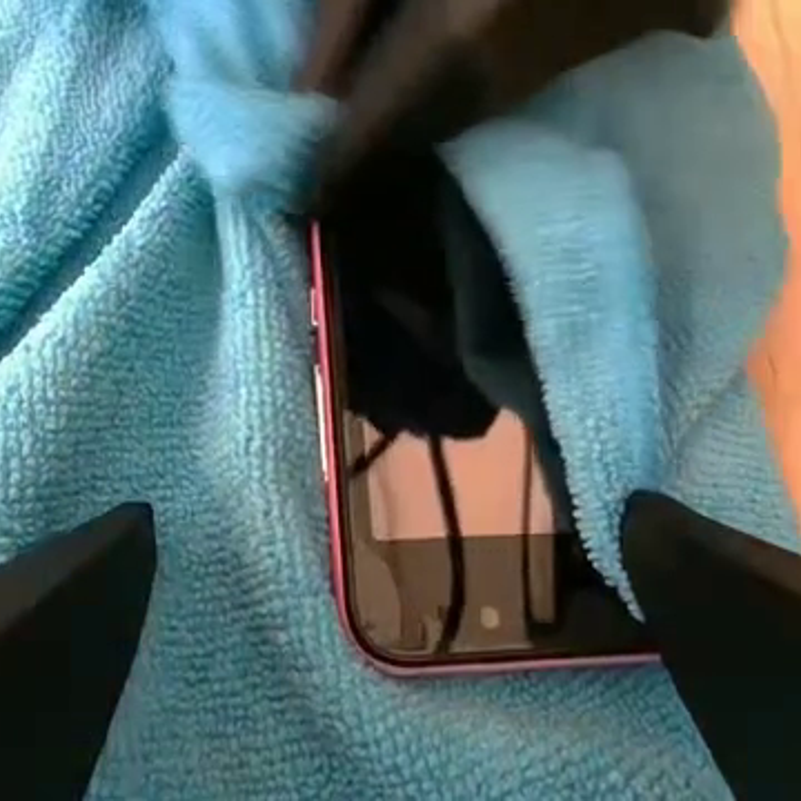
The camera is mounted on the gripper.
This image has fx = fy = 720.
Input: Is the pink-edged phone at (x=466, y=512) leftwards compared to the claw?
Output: no
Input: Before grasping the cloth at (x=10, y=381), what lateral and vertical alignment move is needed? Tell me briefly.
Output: The offset is 2.4 in to the left and 0.8 in up.
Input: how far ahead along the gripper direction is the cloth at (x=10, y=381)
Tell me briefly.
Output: The cloth at (x=10, y=381): 0.6 in.
